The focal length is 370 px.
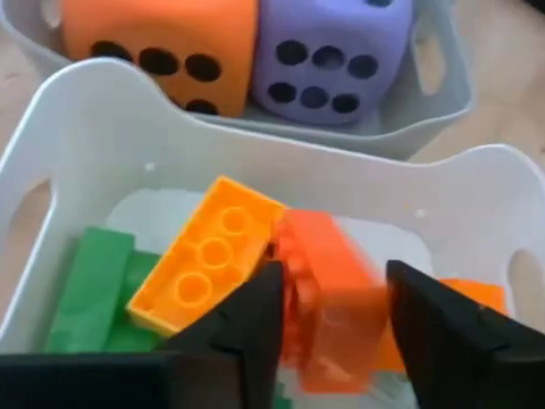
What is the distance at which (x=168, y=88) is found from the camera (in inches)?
6.95

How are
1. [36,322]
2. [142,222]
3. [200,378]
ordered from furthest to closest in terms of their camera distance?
[142,222]
[36,322]
[200,378]

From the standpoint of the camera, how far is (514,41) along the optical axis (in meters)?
0.332

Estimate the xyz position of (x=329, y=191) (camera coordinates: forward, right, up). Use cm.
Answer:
(18.9, 3.0, 0.7)

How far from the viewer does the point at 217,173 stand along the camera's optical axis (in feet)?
0.598

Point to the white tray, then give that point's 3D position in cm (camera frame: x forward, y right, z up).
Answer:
(102, 125), at (14.6, -6.5, 3.0)

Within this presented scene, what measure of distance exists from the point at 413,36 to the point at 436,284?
0.188 metres

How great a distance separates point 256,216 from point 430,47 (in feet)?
0.566

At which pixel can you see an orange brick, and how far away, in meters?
(323,301), 0.092 meters

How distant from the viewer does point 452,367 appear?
0.217ft

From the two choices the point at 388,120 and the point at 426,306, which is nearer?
the point at 426,306

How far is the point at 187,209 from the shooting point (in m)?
0.194

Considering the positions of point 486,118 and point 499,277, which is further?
point 486,118

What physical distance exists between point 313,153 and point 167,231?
83 mm

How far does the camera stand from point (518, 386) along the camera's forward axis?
0.049 m

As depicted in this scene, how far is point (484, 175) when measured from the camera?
0.528 ft

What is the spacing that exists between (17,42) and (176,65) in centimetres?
5.7

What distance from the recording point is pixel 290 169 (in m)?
0.177

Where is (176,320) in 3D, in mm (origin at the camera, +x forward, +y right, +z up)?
(134, -34, -42)
